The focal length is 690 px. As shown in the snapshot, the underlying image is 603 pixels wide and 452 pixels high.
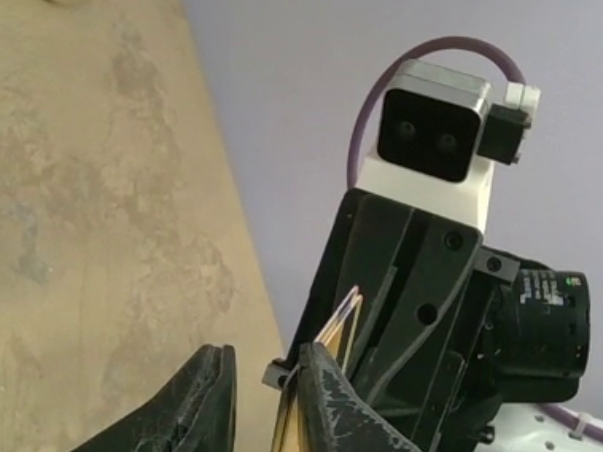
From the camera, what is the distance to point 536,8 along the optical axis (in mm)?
677

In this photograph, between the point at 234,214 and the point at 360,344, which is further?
the point at 234,214

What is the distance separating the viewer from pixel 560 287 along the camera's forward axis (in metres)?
0.34

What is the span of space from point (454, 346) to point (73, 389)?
0.957ft

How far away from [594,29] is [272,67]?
13.31 inches

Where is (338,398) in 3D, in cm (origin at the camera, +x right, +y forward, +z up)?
(0.6, 10.6, -2.7)

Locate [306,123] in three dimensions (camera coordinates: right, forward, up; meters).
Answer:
(0.005, 0.776, 0.115)

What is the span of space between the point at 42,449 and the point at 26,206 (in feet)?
0.54

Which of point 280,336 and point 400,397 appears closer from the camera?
point 400,397

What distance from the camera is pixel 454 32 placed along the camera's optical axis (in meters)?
0.71

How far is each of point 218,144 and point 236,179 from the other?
0.05m

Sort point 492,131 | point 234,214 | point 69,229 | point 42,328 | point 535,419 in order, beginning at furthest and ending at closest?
point 234,214 → point 69,229 → point 42,328 → point 535,419 → point 492,131

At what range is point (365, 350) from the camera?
0.846 ft

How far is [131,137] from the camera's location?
617 millimetres

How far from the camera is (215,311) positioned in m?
0.67

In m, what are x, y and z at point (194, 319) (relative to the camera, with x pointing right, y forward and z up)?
(-0.099, 0.631, -0.086)

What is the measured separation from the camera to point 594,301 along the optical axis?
2.253 ft

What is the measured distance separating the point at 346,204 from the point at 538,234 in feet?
1.52

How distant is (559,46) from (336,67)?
230 millimetres

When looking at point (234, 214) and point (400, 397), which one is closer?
point (400, 397)

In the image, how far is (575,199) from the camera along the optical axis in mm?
682

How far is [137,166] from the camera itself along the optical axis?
61.6 centimetres

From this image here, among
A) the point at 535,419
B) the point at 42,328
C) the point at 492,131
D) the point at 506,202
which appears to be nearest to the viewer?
the point at 492,131
